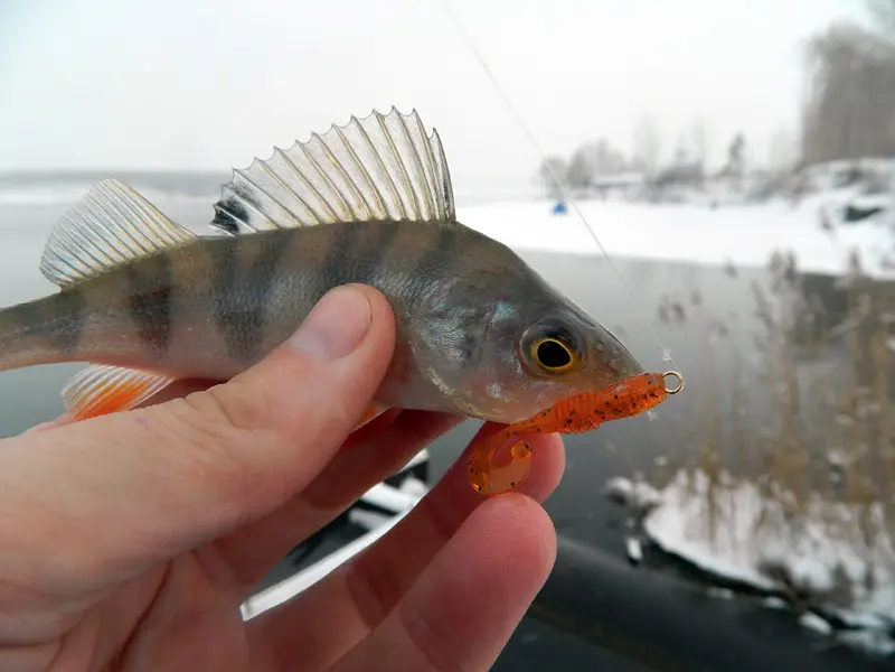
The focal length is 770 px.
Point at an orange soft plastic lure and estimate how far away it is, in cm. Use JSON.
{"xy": [563, 418], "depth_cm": 15.0}
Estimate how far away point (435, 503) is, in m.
0.204
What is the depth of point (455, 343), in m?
0.154
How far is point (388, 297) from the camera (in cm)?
15.8
